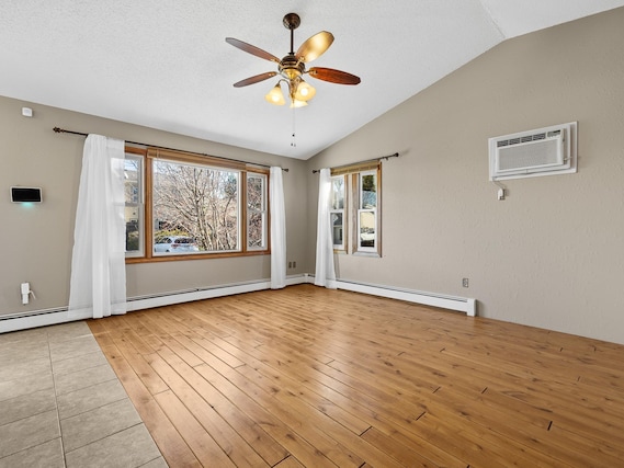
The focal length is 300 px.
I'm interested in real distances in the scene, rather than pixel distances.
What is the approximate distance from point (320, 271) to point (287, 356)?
10.3 feet

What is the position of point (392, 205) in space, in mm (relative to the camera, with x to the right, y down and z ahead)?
(1274, -454, 4754)

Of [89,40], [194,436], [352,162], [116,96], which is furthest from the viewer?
[352,162]

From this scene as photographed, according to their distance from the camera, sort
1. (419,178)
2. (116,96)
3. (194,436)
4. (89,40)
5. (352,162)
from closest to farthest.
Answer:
1. (194,436)
2. (89,40)
3. (116,96)
4. (419,178)
5. (352,162)

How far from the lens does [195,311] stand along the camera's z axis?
4.16m

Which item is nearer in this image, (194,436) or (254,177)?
(194,436)

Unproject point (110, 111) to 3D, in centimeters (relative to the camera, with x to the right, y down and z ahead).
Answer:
(-257, -157, 386)

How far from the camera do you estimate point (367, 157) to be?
16.7ft

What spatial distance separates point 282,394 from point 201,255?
10.8ft

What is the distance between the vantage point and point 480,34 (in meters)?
3.38

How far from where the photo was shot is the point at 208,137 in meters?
4.85

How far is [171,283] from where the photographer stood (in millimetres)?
4563

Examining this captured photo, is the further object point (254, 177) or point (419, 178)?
point (254, 177)

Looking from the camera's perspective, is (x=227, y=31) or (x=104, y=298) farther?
(x=104, y=298)

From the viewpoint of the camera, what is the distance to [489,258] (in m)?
3.71

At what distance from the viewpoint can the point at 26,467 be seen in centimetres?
142

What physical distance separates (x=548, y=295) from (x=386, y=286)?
210cm

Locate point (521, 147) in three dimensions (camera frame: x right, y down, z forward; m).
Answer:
(2.39, -0.99, 3.38)

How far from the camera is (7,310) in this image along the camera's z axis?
3364 millimetres

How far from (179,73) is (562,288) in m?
4.82

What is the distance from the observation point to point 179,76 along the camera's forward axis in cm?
341

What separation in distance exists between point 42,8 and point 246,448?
3.55 meters

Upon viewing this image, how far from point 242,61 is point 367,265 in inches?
137
